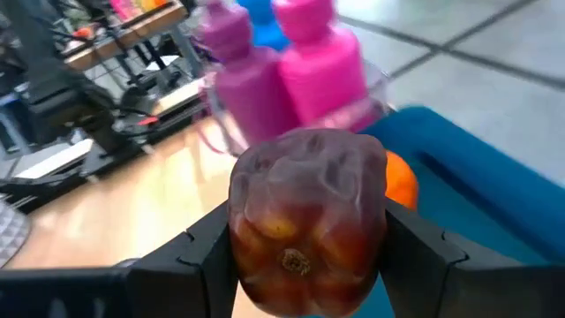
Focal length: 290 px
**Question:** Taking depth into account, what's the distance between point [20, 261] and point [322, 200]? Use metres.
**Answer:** 0.534 m.

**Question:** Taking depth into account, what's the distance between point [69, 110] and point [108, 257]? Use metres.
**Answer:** 0.228 m.

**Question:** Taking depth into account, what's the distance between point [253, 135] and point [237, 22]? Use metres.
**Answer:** 0.106 m.

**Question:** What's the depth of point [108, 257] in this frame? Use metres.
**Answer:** 0.356 m.

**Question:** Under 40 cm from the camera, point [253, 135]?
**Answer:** Yep.

